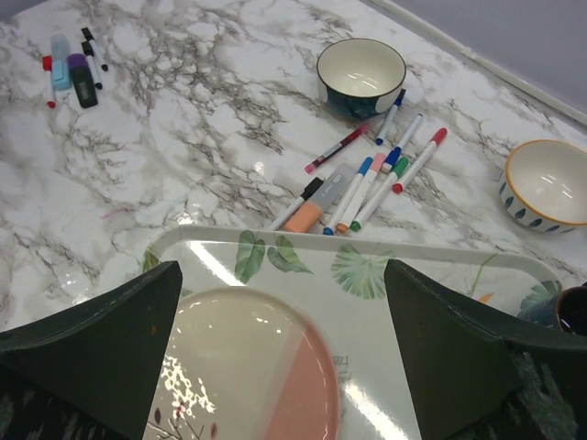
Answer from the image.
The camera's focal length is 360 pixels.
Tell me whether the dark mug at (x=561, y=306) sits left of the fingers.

No

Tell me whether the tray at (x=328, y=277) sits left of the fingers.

No

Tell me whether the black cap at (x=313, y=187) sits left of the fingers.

No

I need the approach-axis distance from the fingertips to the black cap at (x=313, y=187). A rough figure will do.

I'd say 23cm.

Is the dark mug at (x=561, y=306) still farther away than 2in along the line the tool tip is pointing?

Yes

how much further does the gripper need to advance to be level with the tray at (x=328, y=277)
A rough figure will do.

12cm ahead.

